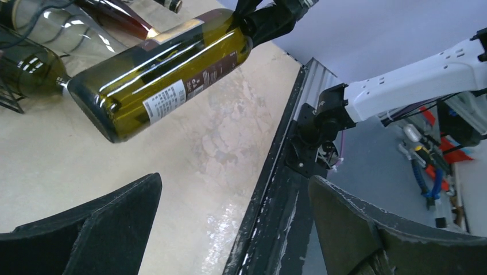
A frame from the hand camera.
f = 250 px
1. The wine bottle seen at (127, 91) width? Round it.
7 cm or so.
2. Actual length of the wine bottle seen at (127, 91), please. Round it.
About 19 cm.
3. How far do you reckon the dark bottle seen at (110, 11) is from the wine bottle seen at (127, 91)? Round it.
Estimated: 30 cm.
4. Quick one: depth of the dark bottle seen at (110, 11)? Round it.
About 42 cm.
